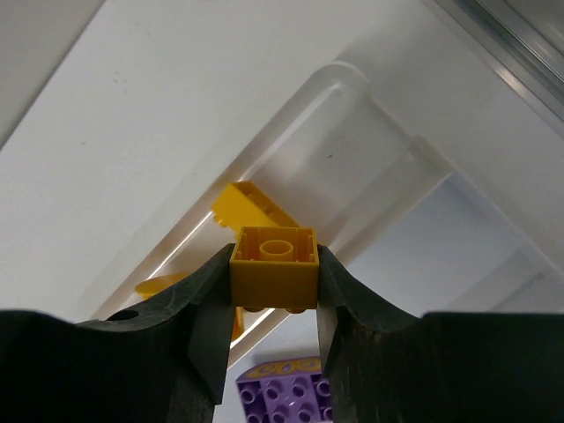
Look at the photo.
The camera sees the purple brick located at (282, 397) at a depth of 20.3 centimetres.
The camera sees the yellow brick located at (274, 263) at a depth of 12.1 centimetres.
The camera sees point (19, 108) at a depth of 24.0 centimetres.
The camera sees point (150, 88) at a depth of 22.2 centimetres.
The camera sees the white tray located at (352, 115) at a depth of 19.7 centimetres.
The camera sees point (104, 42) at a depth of 22.5 centimetres.
